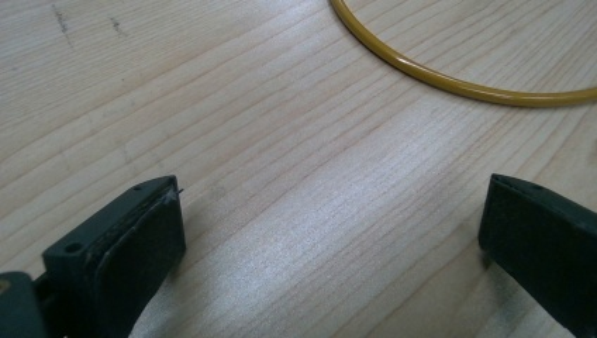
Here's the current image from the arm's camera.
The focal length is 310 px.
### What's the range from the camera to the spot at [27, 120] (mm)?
120 mm

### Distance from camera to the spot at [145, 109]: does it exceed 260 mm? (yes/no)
no

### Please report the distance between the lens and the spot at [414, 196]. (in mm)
104 mm

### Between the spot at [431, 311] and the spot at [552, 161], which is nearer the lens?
the spot at [431, 311]

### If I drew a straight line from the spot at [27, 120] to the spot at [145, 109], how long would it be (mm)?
47 mm

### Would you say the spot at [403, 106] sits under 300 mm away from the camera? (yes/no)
yes

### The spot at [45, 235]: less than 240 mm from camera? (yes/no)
yes

